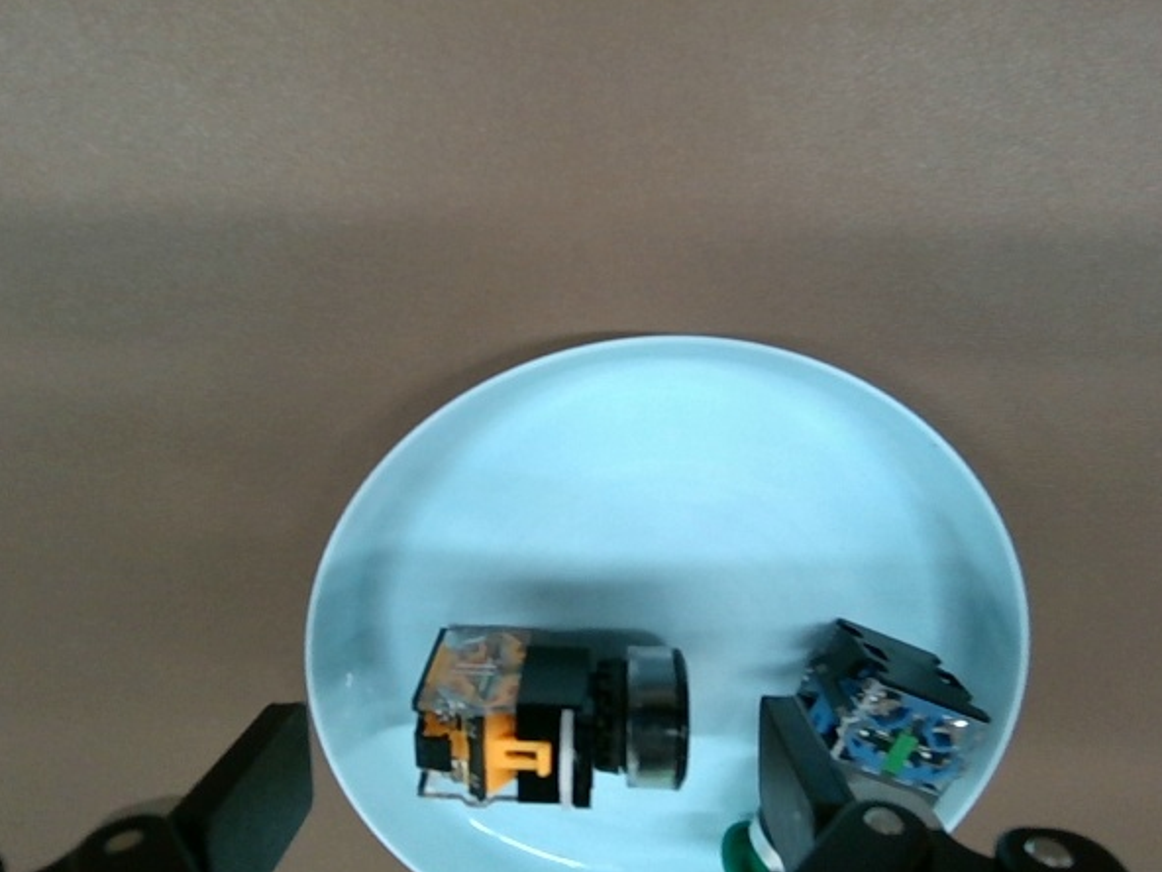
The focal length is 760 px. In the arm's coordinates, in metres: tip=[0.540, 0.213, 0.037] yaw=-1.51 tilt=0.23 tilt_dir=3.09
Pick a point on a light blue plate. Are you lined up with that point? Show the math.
Light blue plate: at (709, 495)
Where the gripper would land: (552, 604)
Gap right in the picture ≈ 0.041 m
Gap up in the picture ≈ 0.032 m
Picture right, in the arm's axes = (cos(yaw), sin(yaw)) = (cos(-1.51), sin(-1.51)) = (0.061, -0.998)
Picture up, in the arm's axes = (-sin(yaw), cos(yaw)) = (0.998, 0.061)
Move = gap right · picture right + gap up · picture up = 0.041 · (0.061, -0.998) + 0.032 · (0.998, 0.061) = (0.034, -0.039) m
Goal = tip + move = (0.540, 0.213) + (0.034, -0.039) = (0.574, 0.174) m
Distance to move = √(0.034² + (-0.039)²) = 0.052 m
Lined up (within 0.02 m)? 0.052 ≥ 0.02, so no
